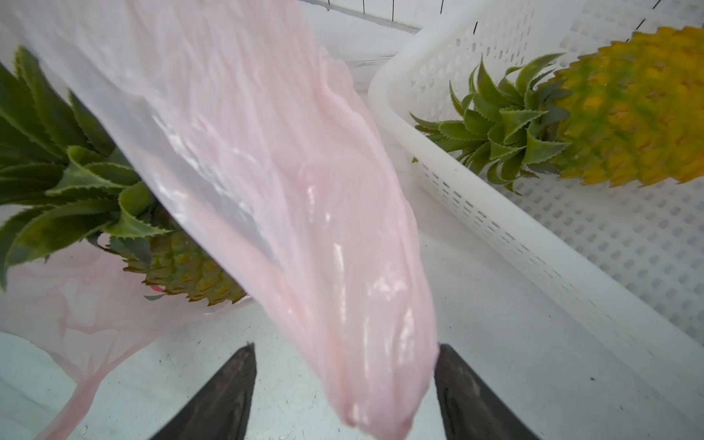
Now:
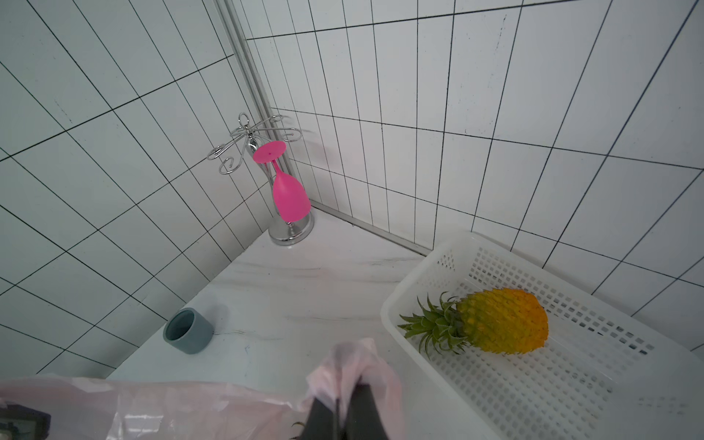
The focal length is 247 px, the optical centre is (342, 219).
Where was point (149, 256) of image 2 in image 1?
out of view
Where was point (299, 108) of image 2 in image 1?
out of view
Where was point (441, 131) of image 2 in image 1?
out of view
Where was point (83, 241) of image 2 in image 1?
out of view
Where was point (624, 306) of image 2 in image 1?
out of view
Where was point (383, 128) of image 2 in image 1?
out of view
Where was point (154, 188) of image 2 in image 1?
out of view
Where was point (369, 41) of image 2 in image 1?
out of view
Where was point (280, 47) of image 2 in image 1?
out of view
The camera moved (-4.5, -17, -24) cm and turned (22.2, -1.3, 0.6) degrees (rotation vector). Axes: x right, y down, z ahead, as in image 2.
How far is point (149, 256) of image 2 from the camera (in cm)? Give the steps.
Match in image 1: out of view, so can't triangulate
Estimated depth ≈ 61.3 cm
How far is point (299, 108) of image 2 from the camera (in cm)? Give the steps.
Match in image 1: out of view, so can't triangulate
Estimated depth ≈ 65.0 cm
